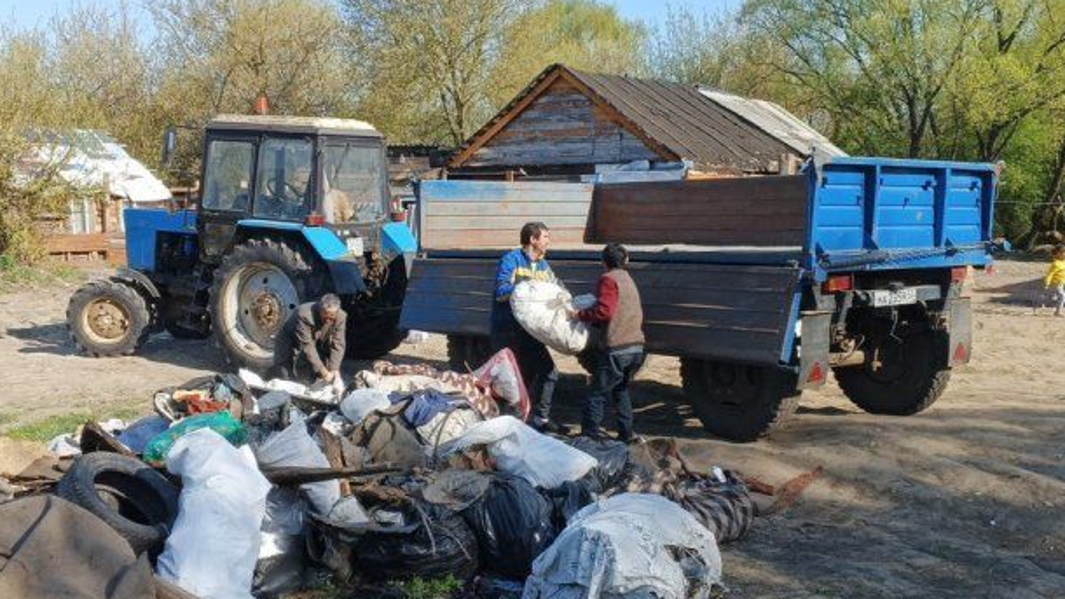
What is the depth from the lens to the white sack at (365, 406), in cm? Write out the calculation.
Opposite edges: (342, 415), (388, 392)
True span across the line of sight ≈ 32.6 cm
Span in pixels = √((388 - 342)² + (415 - 392)²) = 51 px
Focal length ≈ 1120 px
Distance from the camera = focal length × true span / span in pixels = 1120 × 32.6 / 51 = 715.9 cm
